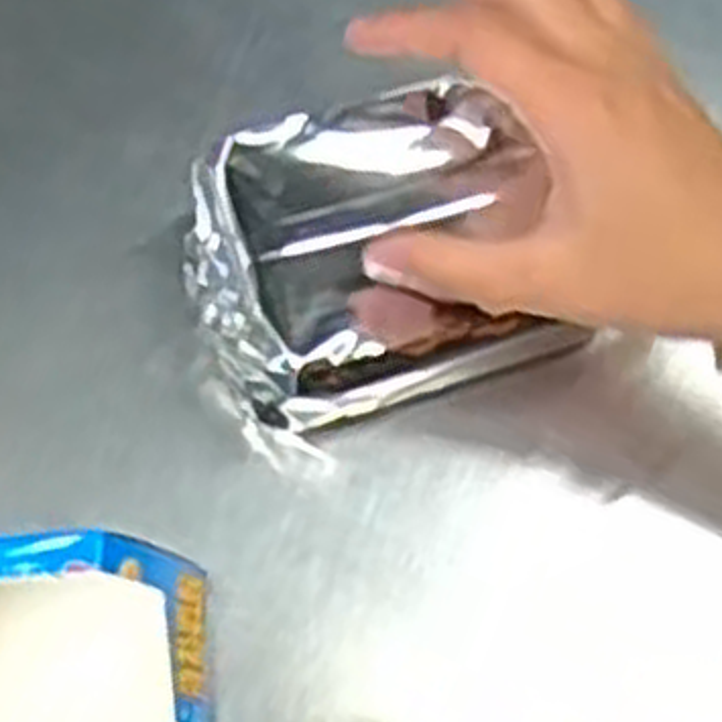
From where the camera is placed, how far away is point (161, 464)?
541 millimetres

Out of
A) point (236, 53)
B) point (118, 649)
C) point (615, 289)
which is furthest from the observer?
point (236, 53)

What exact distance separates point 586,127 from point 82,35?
0.234 metres

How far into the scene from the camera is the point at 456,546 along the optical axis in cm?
55.2

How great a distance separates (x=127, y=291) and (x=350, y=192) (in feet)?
0.364

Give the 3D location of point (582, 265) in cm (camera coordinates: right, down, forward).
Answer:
(6.3, -2.7, 44.4)

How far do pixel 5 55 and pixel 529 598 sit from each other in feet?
0.910

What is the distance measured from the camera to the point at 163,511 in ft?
1.769

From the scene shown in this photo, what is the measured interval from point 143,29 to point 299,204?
0.145 metres

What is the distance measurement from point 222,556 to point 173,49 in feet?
0.632

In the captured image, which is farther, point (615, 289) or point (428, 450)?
point (428, 450)

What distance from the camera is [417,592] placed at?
549 millimetres

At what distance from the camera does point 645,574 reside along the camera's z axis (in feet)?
1.832

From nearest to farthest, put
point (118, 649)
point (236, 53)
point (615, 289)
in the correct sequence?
point (615, 289) → point (118, 649) → point (236, 53)

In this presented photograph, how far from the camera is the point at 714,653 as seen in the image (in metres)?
0.556

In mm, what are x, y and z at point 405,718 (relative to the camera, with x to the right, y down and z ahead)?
(15, 120, 539)

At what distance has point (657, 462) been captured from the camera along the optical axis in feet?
1.991

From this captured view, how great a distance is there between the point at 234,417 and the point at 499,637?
11.9cm

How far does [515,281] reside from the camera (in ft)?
1.475

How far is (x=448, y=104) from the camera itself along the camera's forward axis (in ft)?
1.692

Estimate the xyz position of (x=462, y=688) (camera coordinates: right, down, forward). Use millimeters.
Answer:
(35, 112, 546)
